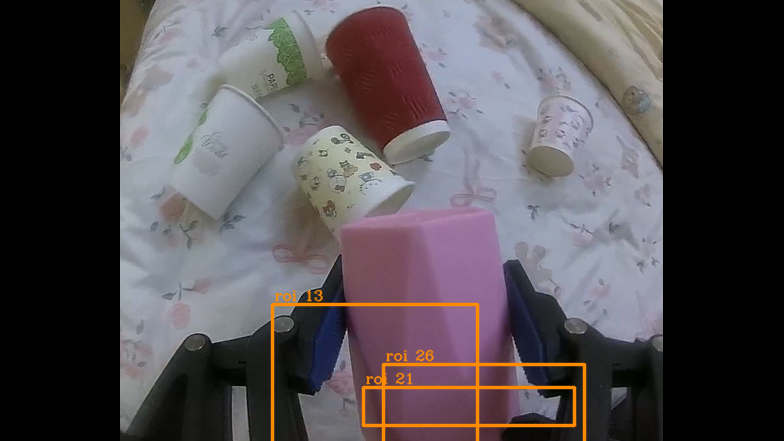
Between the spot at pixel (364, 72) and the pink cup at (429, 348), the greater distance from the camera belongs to the spot at pixel (364, 72).
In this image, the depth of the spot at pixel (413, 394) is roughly 8.0 centimeters.
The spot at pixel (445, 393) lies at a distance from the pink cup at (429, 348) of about 1.7 centimeters.
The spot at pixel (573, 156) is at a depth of 27.3 centimeters.
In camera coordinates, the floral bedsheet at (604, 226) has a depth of 30.8 centimeters.
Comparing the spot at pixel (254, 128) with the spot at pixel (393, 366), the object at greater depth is the spot at pixel (254, 128).
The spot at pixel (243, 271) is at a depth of 21.6 centimeters.
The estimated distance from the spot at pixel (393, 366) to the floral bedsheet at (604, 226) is 33.8 centimeters.
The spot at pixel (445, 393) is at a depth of 8.0 centimeters.
